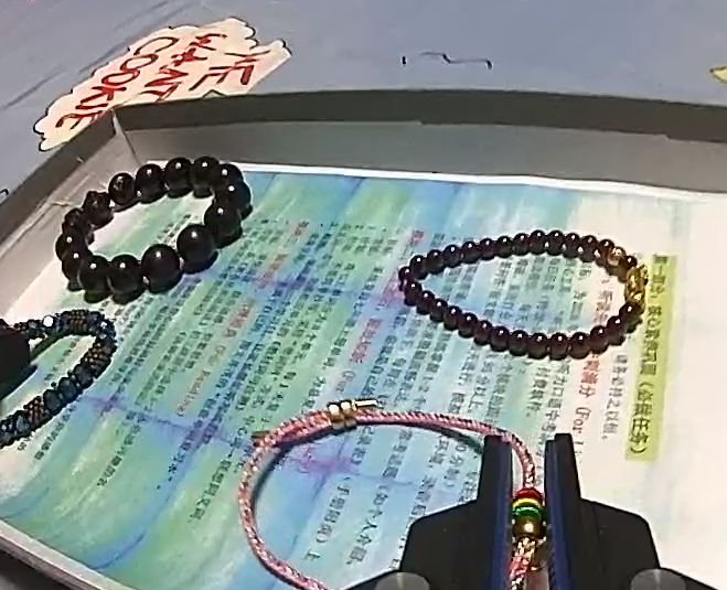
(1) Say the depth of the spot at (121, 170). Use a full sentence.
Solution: The camera sees the spot at (121, 170) at a depth of 0.309 metres.
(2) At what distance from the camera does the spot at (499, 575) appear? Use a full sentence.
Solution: Relative to the camera, the spot at (499, 575) sits at a depth of 0.079 metres.
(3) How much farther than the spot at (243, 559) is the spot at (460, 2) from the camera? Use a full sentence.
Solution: From the viewpoint, the spot at (460, 2) is farther than the spot at (243, 559) by approximately 0.241 metres.
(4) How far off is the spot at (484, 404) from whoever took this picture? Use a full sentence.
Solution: Looking through the camera, the spot at (484, 404) is about 0.174 metres away.
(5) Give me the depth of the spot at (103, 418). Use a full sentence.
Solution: The distance from the camera to the spot at (103, 418) is 0.201 metres.
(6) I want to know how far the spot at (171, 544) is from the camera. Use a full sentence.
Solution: Seen from the camera, the spot at (171, 544) lies at a depth of 0.163 metres.
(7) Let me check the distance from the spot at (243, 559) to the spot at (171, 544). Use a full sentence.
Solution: The vector from the spot at (243, 559) to the spot at (171, 544) has a length of 0.022 metres.
